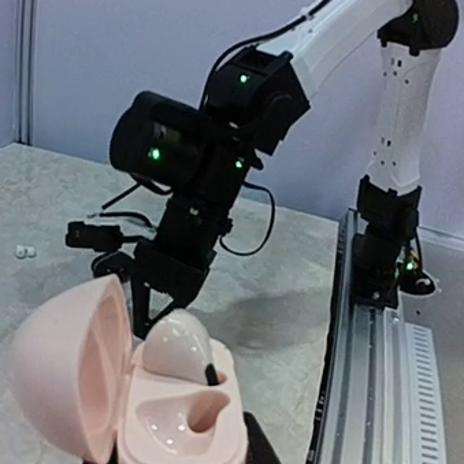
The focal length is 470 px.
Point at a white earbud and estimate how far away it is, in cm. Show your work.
Position in the image: (177, 351)
Opposite edges: (146, 337), (210, 351)
Span in pixels = sqrt((210 - 146)^2 + (351 - 337)^2) = 66 px
True span ≈ 1.2 cm
Distance = focal length * true span / span in pixels = 470 * 1.2 / 66 = 8.5 cm
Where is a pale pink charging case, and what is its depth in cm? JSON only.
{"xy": [86, 393], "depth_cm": 6.7}
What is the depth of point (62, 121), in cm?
101.5
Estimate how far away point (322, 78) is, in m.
0.402
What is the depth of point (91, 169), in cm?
89.7
